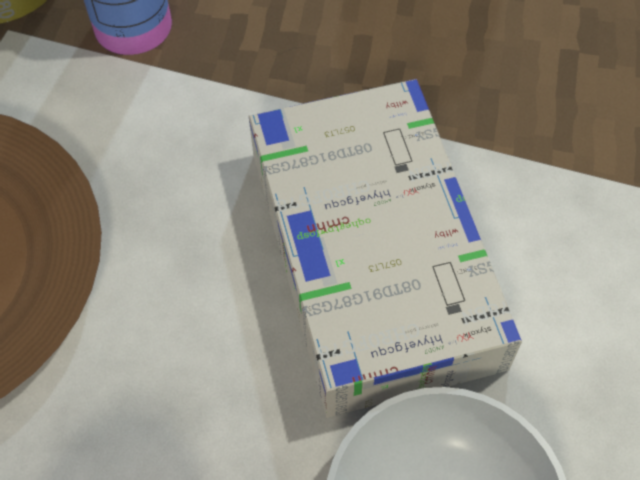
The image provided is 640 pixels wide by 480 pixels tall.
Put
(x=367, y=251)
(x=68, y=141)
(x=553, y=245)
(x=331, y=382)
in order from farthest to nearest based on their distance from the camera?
(x=68, y=141) → (x=553, y=245) → (x=367, y=251) → (x=331, y=382)

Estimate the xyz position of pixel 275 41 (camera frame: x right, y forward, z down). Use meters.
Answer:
(-0.027, 0.560, -0.120)

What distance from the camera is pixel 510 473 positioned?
0.420 meters

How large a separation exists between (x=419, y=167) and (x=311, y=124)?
6.1 cm

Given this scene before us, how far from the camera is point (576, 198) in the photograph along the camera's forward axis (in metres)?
0.503

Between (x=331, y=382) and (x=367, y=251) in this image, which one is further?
(x=367, y=251)

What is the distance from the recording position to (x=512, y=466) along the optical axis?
41.9cm

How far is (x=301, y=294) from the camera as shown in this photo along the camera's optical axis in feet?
1.424

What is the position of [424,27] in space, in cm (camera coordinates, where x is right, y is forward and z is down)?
(6.4, 56.4, -12.9)

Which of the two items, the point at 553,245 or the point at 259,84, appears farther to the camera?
the point at 259,84

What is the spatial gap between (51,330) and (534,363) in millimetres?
237

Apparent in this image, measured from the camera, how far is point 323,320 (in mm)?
427

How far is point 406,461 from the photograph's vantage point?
0.427 metres

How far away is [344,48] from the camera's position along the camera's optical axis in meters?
0.557

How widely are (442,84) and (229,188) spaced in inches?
5.55

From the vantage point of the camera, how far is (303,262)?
1.452 ft

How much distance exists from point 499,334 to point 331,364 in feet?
0.256
